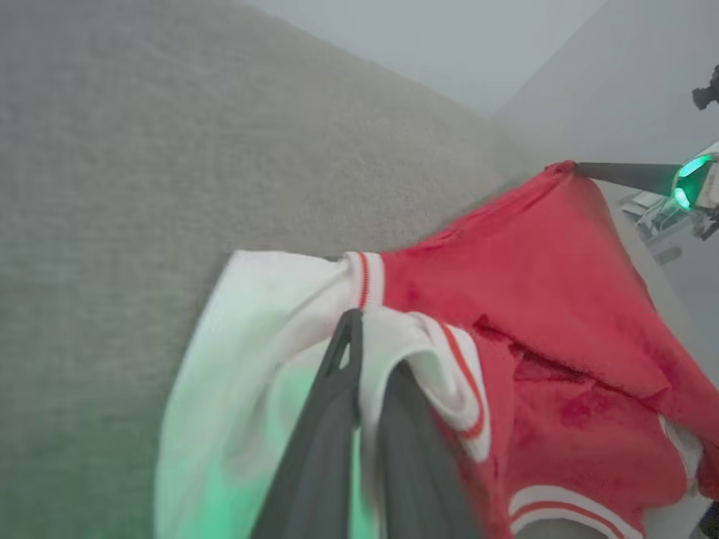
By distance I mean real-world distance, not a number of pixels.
Tell me how far it is between the point at <219, 47> and the point at <406, 445>. Use a full sentence.

As the crow flies, the point at <219, 47> to the point at <406, 445> is 246mm.

When you look at this photo, can you tell me which of the two, the point at <372, 219> or the point at <406, 445>, is positioned farther away from the camera that took it? Use a full sentence.

Given the point at <372, 219> and the point at <406, 445>, the farther one from the lens is the point at <372, 219>.

The point at <318, 97> or the point at <141, 85>, farther from camera? Use a full sentence.

Ranking the point at <318, 97> and the point at <141, 85> by depth, the farther comes out as the point at <318, 97>.

Measure the straight-line distance from the point at <372, 219> to the point at <267, 259>. Use a full sentence.

The real-world distance between the point at <372, 219> and the point at <267, 259> is approximately 72mm.

